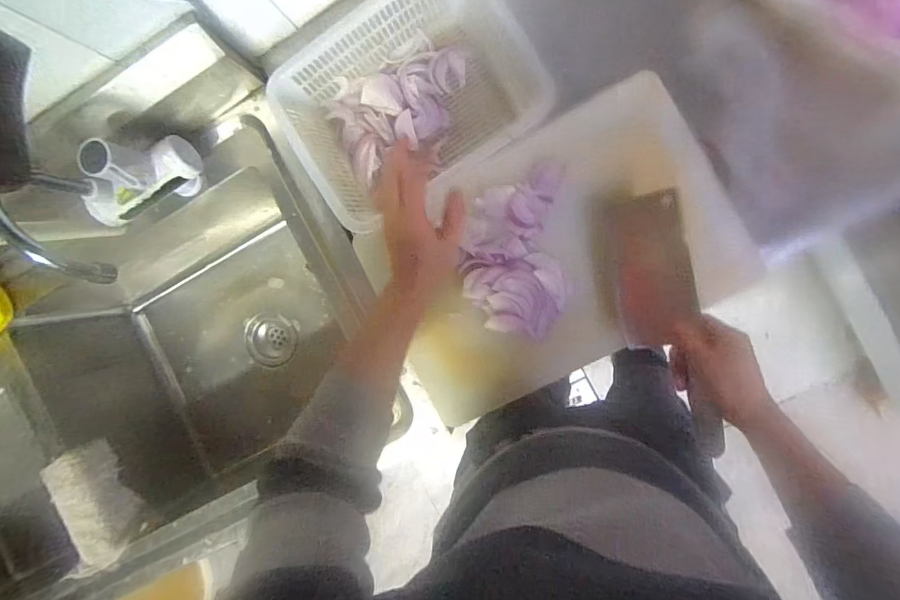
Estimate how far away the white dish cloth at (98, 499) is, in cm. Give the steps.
Opposite edges: (74, 448), (116, 562)
Actual size: about 19.1 cm
Size in pixels = sqrt((116 - 74)^2 + (562 - 448)^2) = 121 px
Focal length: about 450 px
Depth = focal length * actual size / size in pixels = 450 * 19.1 / 121 = 71.0 cm
